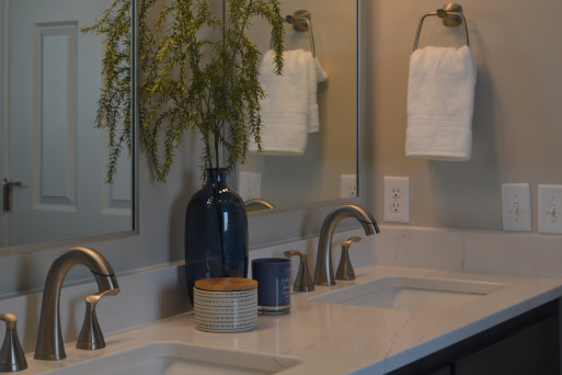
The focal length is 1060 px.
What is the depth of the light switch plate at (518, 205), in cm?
274.0
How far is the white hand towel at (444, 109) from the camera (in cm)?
273.2
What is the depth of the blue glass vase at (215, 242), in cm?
214.5
